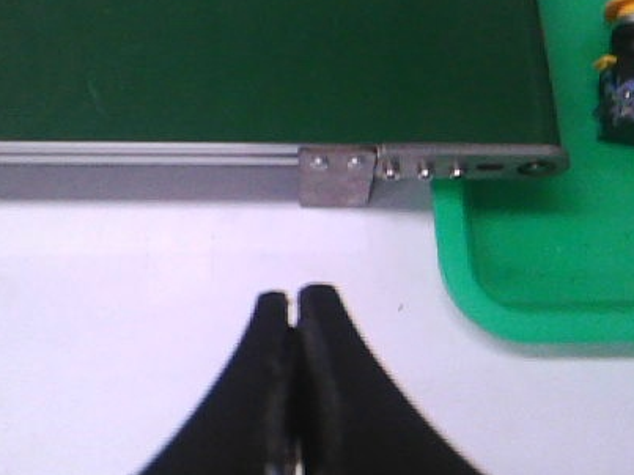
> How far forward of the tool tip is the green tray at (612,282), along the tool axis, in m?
Around 0.217 meters.
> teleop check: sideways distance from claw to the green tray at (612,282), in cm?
14.3 centimeters to the right.
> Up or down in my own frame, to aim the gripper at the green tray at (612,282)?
Down.
